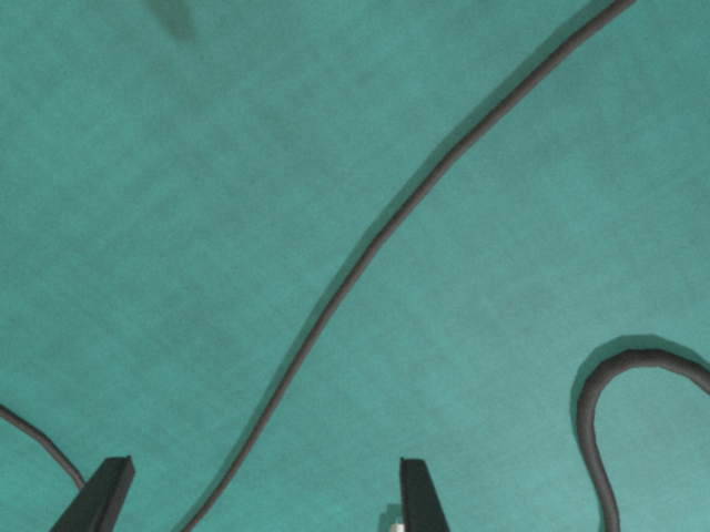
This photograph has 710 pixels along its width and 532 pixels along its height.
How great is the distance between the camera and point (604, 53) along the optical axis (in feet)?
0.479

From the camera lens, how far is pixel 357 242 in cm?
17.4

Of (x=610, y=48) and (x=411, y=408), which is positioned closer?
(x=610, y=48)

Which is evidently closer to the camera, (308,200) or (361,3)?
(361,3)

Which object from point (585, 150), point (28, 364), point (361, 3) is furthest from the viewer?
point (28, 364)

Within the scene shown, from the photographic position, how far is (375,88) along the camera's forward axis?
5.85 inches

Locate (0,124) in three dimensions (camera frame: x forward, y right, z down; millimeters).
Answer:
(150, -97, -39)

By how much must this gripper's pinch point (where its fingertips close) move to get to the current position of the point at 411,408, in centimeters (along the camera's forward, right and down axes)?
(8.8, 4.2, 1.0)

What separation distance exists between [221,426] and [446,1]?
169 mm

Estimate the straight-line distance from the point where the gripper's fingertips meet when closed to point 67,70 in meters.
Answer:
0.113

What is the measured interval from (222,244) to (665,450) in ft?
0.666

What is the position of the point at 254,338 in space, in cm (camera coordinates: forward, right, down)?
(19.3, -3.5, 2.6)

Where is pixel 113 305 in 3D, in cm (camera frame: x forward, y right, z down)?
(18.3, -8.1, 1.3)

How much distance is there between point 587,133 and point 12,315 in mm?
192

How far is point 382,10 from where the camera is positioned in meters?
0.138

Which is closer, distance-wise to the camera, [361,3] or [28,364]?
[361,3]

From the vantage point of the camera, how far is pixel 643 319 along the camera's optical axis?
0.638 ft

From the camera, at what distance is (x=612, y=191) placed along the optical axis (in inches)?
6.59

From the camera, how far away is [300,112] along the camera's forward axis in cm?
15.1

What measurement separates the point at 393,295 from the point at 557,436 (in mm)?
101

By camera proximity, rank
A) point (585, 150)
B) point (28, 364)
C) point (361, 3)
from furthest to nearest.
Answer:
point (28, 364) → point (585, 150) → point (361, 3)

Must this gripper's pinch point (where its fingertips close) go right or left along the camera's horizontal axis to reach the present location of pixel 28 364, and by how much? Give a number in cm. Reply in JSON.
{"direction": "left", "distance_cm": 9.7}

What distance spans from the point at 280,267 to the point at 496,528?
173mm

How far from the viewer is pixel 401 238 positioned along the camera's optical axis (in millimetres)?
174

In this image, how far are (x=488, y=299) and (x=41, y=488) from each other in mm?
202

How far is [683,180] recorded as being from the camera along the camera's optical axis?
16.6 centimetres
